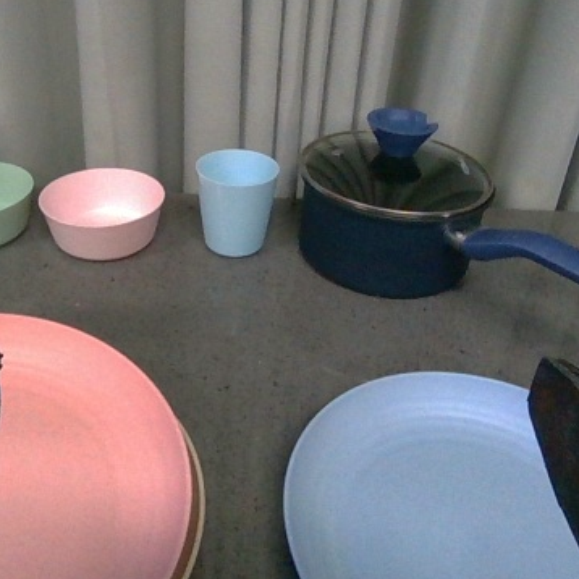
Right or left: which way to slide the gripper toward the dark blue lidded pot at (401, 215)?
[A] right
[B] left
[A] right

is the light blue plate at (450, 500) more right than the gripper fingers
[A] No
[B] Yes
[B] Yes

gripper pushed 60 centimetres where it points... still short of the dark blue lidded pot?
[A] Yes
[B] No
[B] No

Quick one: depth of the light blue plate?
[A] 4.2 centimetres
[B] 8.7 centimetres
[C] 37.3 centimetres
[D] 18.0 centimetres
[C] 37.3 centimetres

